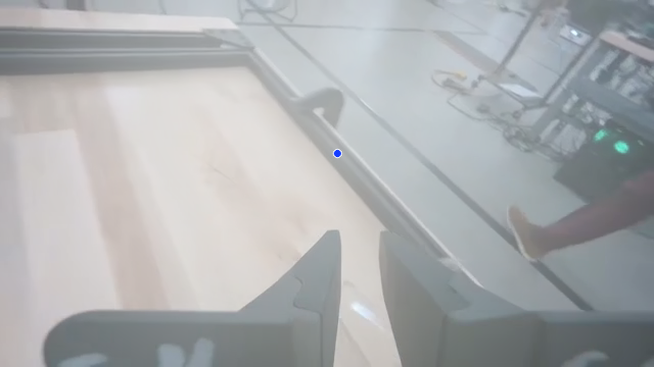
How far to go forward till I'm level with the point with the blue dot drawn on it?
26.5 centimeters
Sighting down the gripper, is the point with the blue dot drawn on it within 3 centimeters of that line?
No
